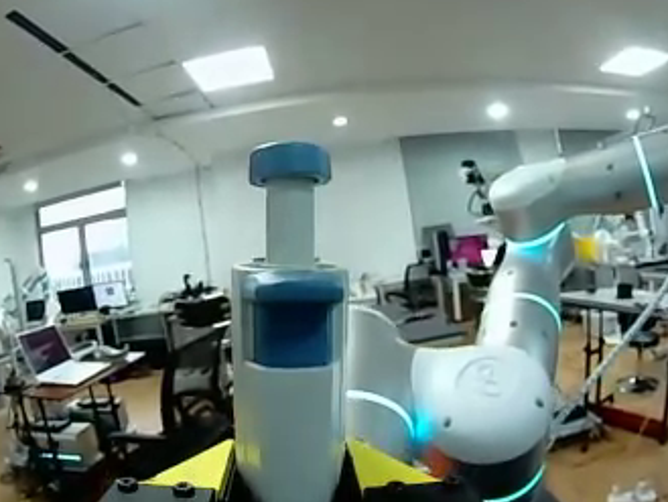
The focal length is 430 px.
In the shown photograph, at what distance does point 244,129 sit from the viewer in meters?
4.29

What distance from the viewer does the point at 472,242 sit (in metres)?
5.35

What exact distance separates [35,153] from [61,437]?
118.39 inches

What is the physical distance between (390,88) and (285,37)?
4.492 feet

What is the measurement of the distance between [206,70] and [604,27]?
3068mm

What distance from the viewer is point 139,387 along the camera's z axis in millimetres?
4025

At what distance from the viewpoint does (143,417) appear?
121.27 inches

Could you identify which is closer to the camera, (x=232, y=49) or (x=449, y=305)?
(x=232, y=49)

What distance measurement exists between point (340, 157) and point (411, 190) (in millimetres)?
1006

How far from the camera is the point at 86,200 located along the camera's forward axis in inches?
206.79

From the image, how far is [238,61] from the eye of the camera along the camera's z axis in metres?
2.82

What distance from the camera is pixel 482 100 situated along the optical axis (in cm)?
424.4

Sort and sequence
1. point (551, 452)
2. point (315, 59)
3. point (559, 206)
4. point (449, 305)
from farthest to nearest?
point (449, 305) > point (315, 59) > point (551, 452) > point (559, 206)

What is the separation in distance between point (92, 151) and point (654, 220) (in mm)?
6093

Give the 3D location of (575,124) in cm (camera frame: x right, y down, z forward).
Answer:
(346.9, -182.6, 528.1)

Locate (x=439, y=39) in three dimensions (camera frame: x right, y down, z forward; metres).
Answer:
(0.832, -1.607, 2.941)

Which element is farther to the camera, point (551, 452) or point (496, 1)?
point (496, 1)

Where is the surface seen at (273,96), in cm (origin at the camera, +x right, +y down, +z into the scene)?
(-52.6, -141.1, 372.4)

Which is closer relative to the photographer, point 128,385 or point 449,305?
point 128,385

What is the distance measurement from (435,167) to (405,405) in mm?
5546

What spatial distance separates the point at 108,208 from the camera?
525.4cm

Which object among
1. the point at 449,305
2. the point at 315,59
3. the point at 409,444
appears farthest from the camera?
the point at 449,305

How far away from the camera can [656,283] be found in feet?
10.46
